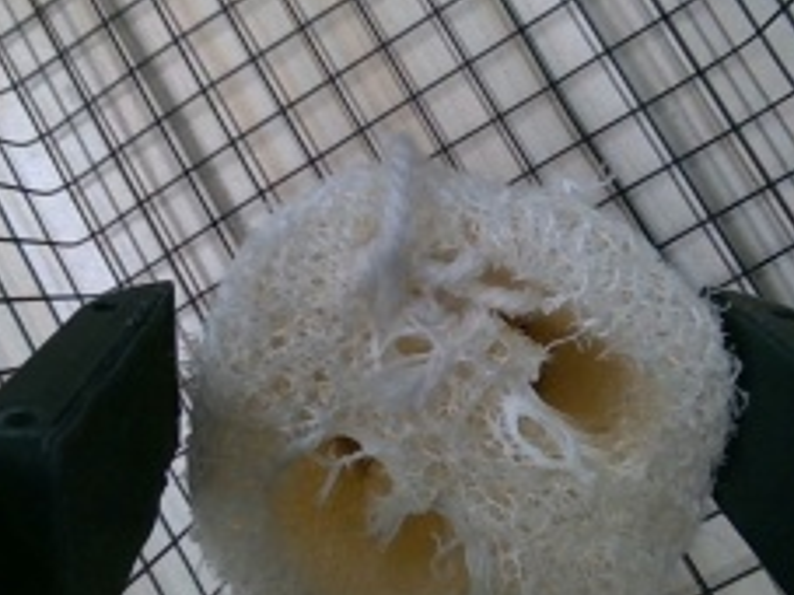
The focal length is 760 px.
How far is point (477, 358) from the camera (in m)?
0.067
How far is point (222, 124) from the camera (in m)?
0.167
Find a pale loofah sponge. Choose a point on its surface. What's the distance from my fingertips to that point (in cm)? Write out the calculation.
Where the fingertips would meet: pixel (415, 316), depth ≈ 11.2 cm
Pale loofah sponge: pixel (463, 386), depth ≈ 6.7 cm
Ahead = object depth - fingertip depth = 6.7 - 11.2 = -4.5 cm
Right of the fingertips ≈ 0.1 cm
Down from the fingertips ≈ 0.4 cm
Distance = √(ahead² + right² + down²) = √((-4.5)² + 0.1² + 0.4²) = 4.5 cm
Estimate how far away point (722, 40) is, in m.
0.152
